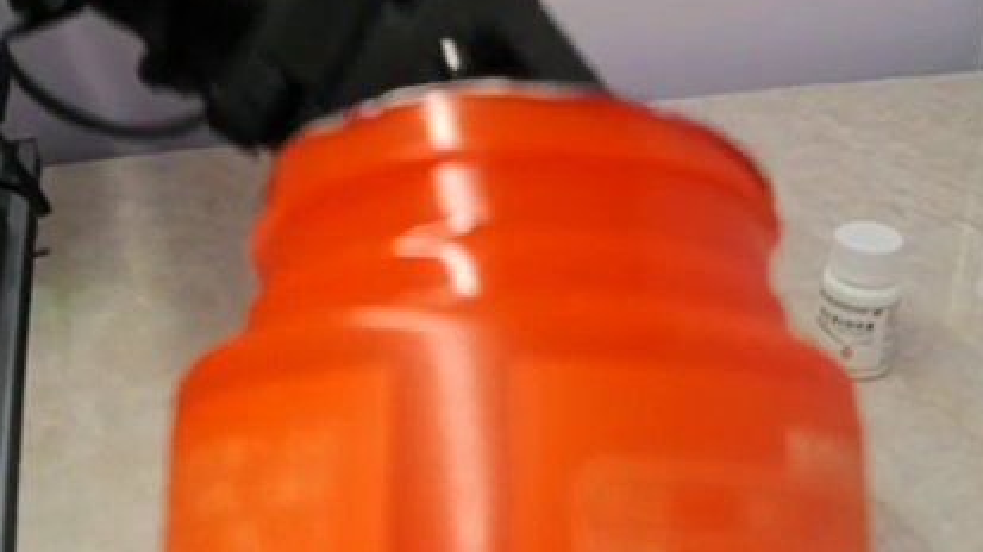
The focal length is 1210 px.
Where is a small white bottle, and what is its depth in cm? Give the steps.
Location: (862, 277)
Edges: (819, 295), (897, 304)
Apparent span = sqrt((897 - 819)^2 + (304 - 295)^2) = 79 px
Physical span ≈ 3.2 cm
Distance from the camera = focal length * physical span / apparent span = 1210 * 3.2 / 79 = 49.0 cm
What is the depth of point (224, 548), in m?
0.071
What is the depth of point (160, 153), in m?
0.717
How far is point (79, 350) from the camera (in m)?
0.511
